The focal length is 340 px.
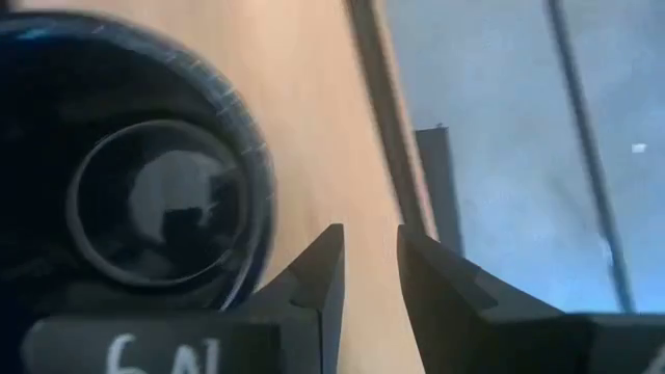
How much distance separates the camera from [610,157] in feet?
5.226

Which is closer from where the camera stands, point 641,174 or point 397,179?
point 397,179

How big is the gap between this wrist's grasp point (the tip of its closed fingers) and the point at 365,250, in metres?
0.091

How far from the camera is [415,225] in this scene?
0.356 meters

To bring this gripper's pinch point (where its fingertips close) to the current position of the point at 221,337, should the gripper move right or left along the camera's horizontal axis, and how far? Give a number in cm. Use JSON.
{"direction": "left", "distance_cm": 2.2}

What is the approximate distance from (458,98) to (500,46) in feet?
1.054

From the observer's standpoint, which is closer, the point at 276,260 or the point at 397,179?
the point at 276,260

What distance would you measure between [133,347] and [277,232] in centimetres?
15.2

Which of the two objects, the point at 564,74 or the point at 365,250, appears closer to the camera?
the point at 365,250

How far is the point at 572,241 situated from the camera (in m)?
1.527

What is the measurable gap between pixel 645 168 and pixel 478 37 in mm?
1096

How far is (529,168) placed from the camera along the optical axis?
58.26 inches

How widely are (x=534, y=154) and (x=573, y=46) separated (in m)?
0.564

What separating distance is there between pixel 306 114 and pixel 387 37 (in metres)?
0.206

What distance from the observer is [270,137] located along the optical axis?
0.618ft

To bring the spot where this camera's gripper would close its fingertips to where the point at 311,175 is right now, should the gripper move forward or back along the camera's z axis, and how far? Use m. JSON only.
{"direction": "forward", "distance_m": 0.084}

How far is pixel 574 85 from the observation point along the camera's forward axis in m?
1.559

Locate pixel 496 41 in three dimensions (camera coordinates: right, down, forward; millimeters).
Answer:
(706, -640, 1452)

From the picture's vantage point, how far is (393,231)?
20.5 centimetres

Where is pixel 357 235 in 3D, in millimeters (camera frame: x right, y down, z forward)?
(14, 28, 198)

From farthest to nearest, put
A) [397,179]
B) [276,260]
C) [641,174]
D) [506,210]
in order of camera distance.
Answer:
[641,174] > [506,210] > [397,179] > [276,260]

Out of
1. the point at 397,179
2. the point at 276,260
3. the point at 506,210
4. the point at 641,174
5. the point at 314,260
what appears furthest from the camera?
the point at 641,174

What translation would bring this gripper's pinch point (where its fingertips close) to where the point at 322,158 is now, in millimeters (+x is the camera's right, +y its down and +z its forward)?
(-17, -36, 86)

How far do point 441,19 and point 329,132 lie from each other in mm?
1444

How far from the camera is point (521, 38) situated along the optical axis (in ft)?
4.858

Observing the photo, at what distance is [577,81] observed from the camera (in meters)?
1.559

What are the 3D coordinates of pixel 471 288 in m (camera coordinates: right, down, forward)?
(0.026, 0.019, 0.064)
